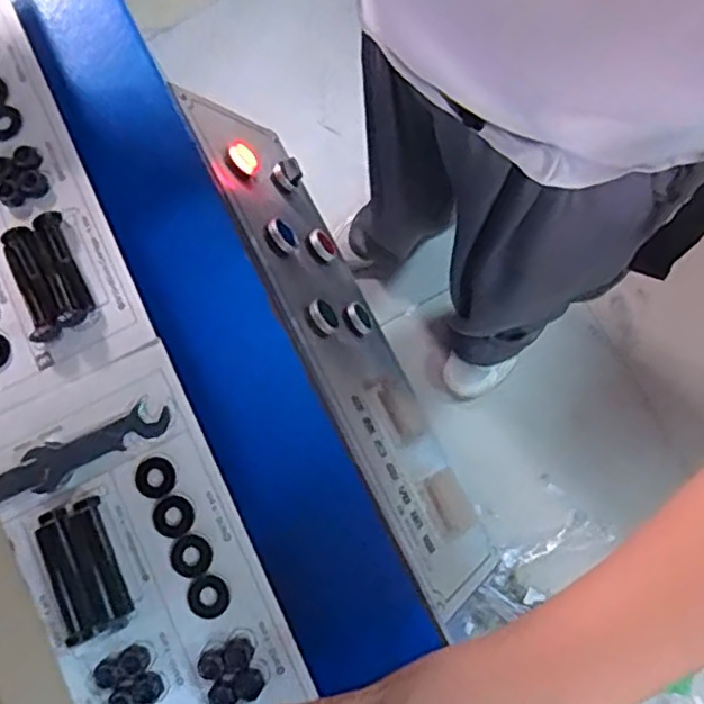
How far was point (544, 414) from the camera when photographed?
1.388 metres

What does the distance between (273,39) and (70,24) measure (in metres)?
1.132

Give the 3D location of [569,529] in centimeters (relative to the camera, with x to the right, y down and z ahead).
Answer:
(40.2, 32.8, 135.0)

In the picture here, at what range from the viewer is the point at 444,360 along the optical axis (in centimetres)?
141.0

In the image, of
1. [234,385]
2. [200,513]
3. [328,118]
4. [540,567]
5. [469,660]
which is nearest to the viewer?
[469,660]

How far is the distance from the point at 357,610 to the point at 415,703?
9.5 cm

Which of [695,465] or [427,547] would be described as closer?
[427,547]

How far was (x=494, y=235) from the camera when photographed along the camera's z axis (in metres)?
0.652

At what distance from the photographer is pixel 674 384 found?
4.609 feet

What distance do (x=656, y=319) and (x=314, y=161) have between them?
75.4 cm

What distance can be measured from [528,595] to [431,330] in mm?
517

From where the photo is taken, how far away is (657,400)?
1.402 meters

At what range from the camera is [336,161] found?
4.997 feet

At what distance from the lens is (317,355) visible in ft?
1.792

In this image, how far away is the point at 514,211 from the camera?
22.88 inches

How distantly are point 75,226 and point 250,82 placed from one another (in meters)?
1.207

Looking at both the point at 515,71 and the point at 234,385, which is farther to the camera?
the point at 234,385

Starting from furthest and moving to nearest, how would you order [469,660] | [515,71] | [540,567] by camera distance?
1. [540,567]
2. [469,660]
3. [515,71]

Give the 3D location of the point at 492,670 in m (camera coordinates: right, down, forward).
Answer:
(0.068, 0.154, 0.352)

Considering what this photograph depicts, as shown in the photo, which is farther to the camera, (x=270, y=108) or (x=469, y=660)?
(x=270, y=108)

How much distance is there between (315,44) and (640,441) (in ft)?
3.485

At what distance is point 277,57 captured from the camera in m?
1.577

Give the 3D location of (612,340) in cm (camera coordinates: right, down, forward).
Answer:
(49.8, -2.3, 139.6)
